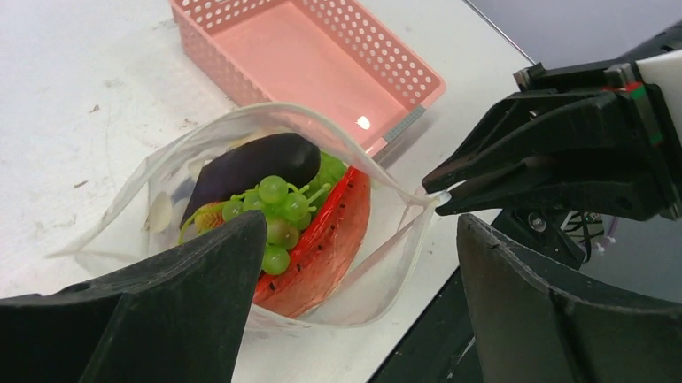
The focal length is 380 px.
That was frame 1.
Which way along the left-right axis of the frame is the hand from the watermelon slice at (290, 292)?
Right.
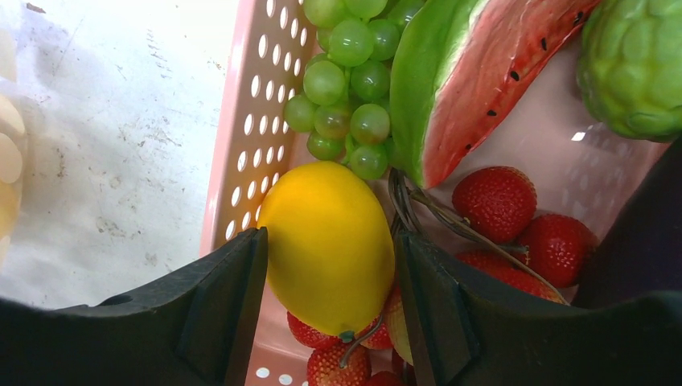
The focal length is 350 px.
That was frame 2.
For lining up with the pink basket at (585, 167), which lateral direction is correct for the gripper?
Right.
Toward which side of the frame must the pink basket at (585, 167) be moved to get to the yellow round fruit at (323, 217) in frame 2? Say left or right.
Left.
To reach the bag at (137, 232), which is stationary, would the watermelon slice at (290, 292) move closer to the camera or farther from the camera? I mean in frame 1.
Farther.
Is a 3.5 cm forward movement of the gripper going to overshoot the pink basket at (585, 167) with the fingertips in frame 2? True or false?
False.
